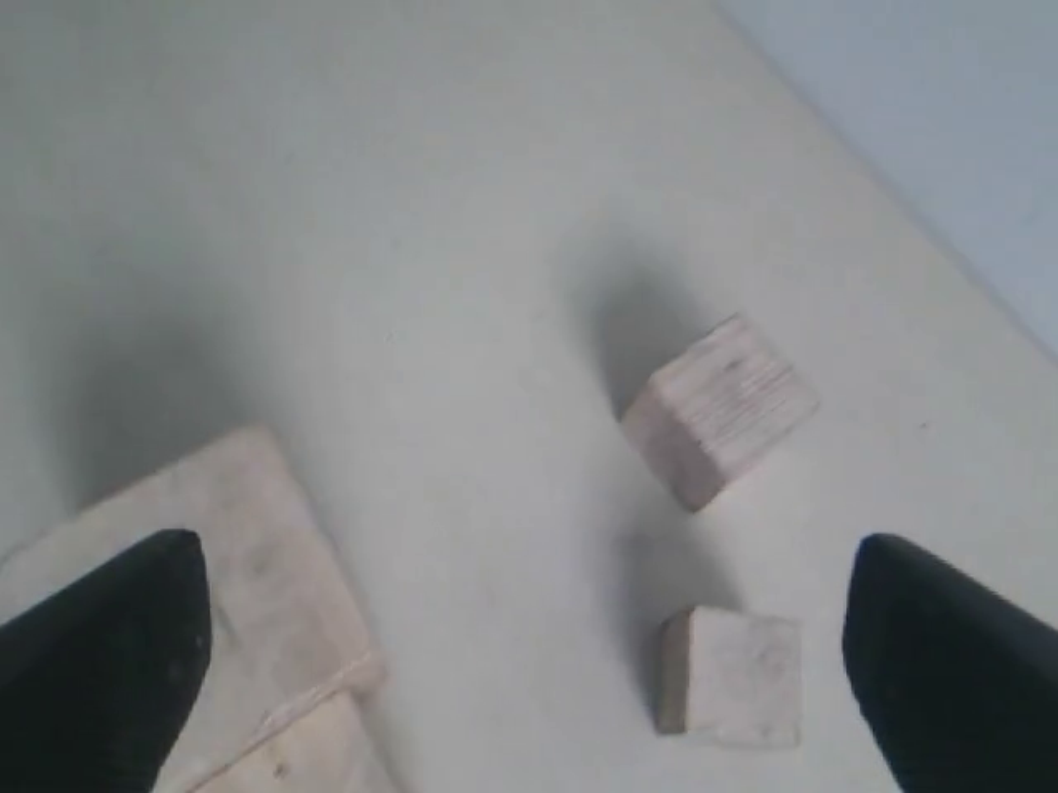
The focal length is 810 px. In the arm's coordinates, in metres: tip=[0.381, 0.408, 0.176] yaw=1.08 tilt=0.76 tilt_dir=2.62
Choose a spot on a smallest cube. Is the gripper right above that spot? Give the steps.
Smallest cube: at (728, 669)
Going straight down, the gripper lands at: (493, 663)
Gap right in the image ≈ 0.079 m
Gap up in the image ≈ -0.003 m
Image right, in the arm's axes = (cos(yaw), sin(yaw)) = (cos(1.08), sin(1.08)) = (0.471, 0.882)
Image up, in the arm's axes = (-sin(yaw), cos(yaw)) = (-0.882, 0.471)
Move = gap right · image right + gap up · image up = 0.079 · (0.471, 0.882) + (-0.003) · (-0.882, 0.471) = (0.040, 0.068) m
Target = tip + move = (0.381, 0.408) + (0.040, 0.068) = (0.421, 0.476) m
Length of the move = √(0.040² + 0.068²) = 0.079 m
Lined up (within 0.02 m)? 0.079 ≥ 0.02, so no
